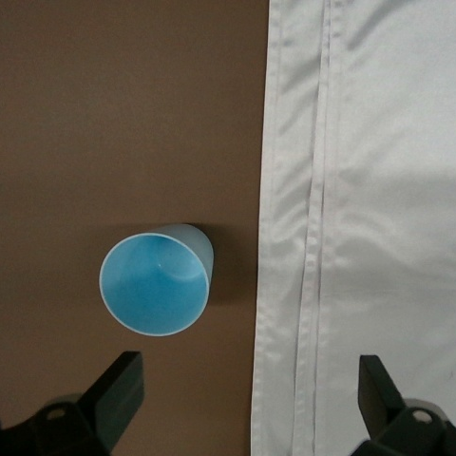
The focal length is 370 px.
Input: Relative move from jaws to the light-blue cup? Roughly is fine.
Output: 10 cm to the left, then 1 cm up, then 17 cm forward
